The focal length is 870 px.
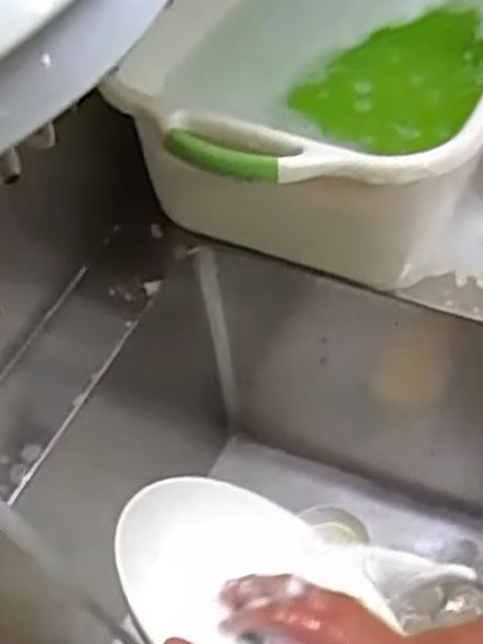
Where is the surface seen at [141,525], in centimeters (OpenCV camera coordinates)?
(-7.3, 14.6, 61.5)

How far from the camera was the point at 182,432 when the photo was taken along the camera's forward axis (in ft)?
3.932

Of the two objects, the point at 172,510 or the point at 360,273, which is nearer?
the point at 172,510

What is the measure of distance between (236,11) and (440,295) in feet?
1.253

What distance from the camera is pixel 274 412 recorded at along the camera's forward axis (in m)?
1.257

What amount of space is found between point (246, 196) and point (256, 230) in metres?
0.055

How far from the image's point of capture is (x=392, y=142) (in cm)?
83.3

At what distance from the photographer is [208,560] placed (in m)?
0.650

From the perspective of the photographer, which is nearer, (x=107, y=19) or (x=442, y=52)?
(x=107, y=19)

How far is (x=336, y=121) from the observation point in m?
0.907

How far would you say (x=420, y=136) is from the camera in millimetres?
839

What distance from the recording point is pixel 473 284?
882 mm

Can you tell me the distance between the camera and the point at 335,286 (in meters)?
0.925

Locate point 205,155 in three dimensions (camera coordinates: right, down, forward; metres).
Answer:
(-0.029, -0.133, 0.738)

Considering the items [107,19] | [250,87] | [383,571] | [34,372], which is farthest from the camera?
[250,87]

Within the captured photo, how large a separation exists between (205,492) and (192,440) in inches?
21.23

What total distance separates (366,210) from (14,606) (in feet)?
1.900

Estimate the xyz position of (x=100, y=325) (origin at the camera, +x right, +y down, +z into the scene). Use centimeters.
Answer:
(-14.1, 0.6, 89.0)

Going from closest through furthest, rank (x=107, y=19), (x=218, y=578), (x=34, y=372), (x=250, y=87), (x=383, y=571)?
(x=107, y=19) < (x=218, y=578) < (x=383, y=571) < (x=34, y=372) < (x=250, y=87)

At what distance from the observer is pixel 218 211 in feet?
2.890

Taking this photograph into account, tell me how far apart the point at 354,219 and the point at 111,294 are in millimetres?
259

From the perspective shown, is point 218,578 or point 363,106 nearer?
point 218,578

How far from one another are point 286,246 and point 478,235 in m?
0.210
